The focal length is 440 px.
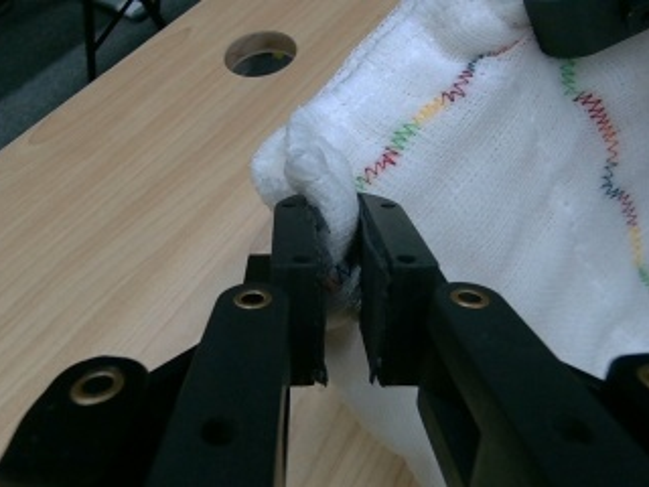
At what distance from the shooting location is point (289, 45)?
29.9 centimetres

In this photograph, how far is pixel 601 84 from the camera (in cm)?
13.4

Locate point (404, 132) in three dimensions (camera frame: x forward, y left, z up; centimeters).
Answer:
(10.3, -1.8, 2.6)

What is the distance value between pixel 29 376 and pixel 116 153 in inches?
5.13

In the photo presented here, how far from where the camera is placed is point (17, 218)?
0.230 meters

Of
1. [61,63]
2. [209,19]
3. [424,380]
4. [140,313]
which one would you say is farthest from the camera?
[61,63]

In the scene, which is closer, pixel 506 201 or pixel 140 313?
pixel 506 201

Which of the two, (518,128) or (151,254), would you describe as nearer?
(518,128)

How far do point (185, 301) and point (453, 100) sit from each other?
146mm

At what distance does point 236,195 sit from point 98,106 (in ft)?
0.411

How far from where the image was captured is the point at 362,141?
0.102 meters

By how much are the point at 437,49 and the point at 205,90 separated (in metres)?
0.203

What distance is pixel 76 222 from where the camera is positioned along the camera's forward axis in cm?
22.7

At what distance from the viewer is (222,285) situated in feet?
0.666

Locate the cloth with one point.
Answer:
(524,183)

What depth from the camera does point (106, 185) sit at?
239 mm

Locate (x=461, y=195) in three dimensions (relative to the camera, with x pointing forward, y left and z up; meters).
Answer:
(0.106, -0.032, 0.011)

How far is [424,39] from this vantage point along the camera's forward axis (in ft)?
0.361
